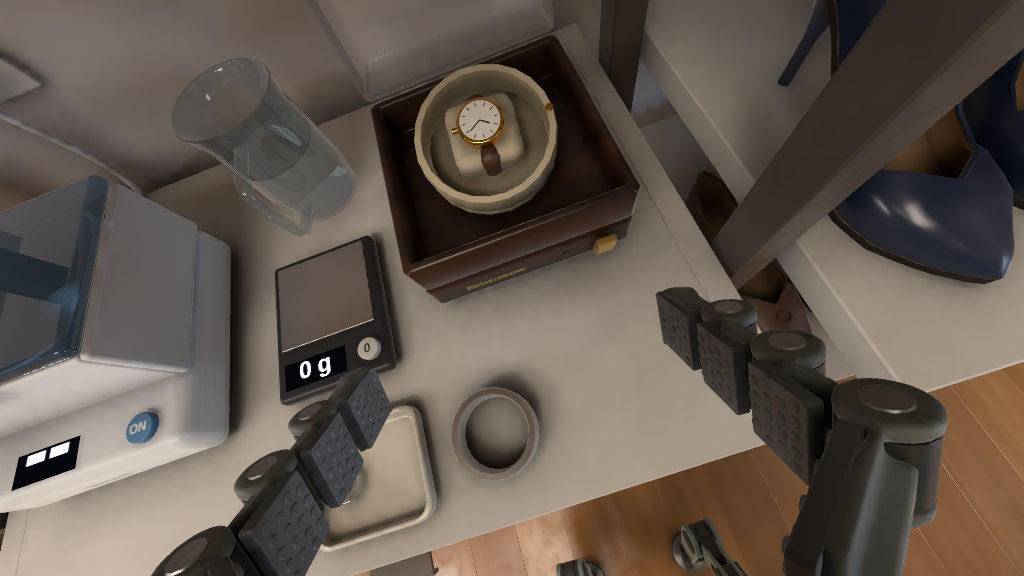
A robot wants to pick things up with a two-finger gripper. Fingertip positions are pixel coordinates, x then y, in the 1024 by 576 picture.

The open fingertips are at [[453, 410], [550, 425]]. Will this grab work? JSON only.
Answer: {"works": true}

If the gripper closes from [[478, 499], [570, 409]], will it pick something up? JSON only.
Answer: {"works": false, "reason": "slips"}

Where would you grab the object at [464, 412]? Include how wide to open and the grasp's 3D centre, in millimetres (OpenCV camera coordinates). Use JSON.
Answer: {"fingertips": [[493, 375], [505, 495]], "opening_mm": 83, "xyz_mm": [-10, 106, 264]}

